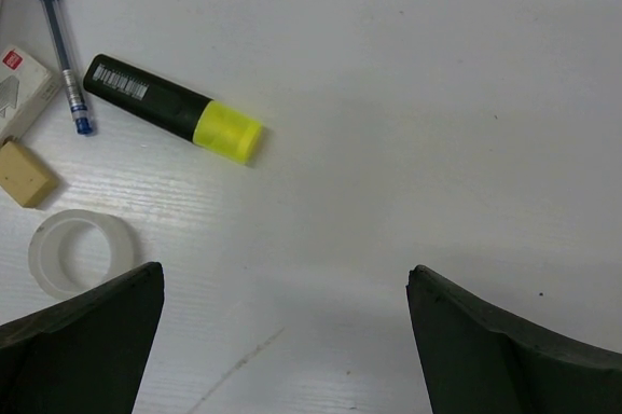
**Question:** How far is it, along the gripper's heading, from the fingertips to the blue pen (centimeters)? No need to be exact. Say it as you would aloud.
**Answer:** seventeen centimetres

**Question:** Do we move right or left to line up with the blue pen?
**Answer:** left

